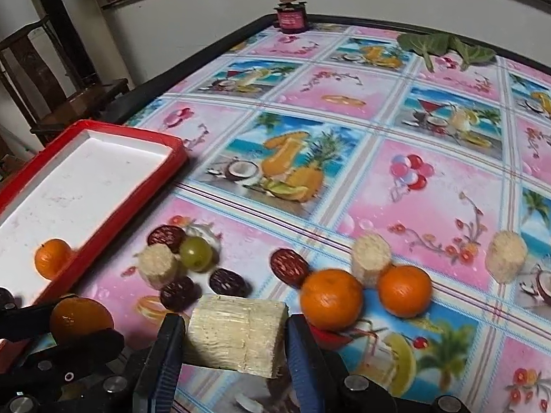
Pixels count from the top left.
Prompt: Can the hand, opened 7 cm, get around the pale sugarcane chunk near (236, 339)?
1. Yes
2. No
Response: 1

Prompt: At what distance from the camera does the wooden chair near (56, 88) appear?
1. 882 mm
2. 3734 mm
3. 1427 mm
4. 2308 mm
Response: 3

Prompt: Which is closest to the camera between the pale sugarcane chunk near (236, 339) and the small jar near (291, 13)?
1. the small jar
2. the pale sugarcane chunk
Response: 2

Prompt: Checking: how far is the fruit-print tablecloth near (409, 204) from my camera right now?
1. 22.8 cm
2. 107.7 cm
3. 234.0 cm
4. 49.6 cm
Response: 1

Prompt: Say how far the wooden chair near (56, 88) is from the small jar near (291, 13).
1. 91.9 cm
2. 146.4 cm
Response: 2

